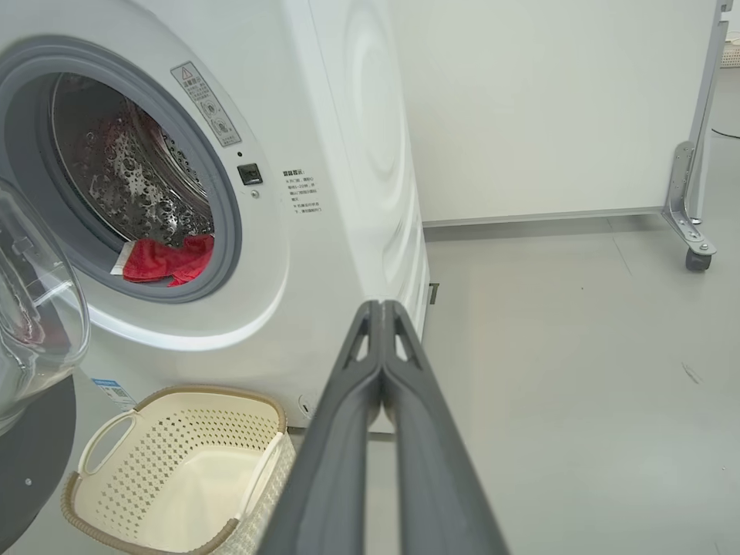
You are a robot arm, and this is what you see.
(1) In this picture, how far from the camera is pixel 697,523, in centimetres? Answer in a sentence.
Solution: Pixel 697,523 is at a depth of 40.9 centimetres.
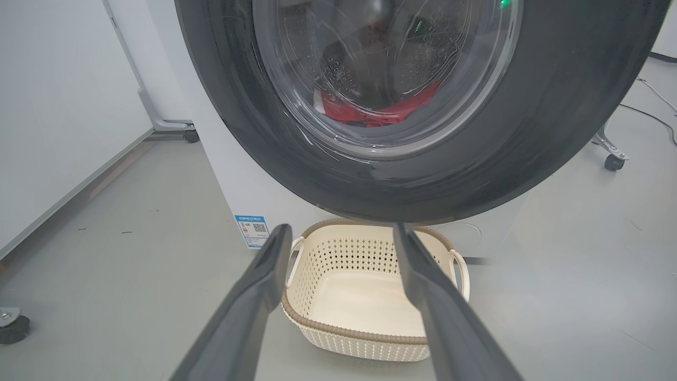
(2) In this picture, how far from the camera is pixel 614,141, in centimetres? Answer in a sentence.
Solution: Pixel 614,141 is at a depth of 96.7 centimetres.
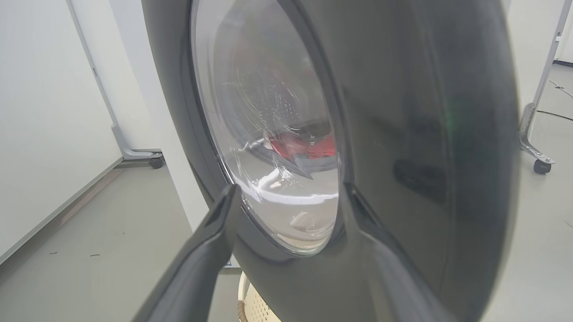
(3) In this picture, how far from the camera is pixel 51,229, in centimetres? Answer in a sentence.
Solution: Pixel 51,229 is at a depth of 88.2 centimetres.
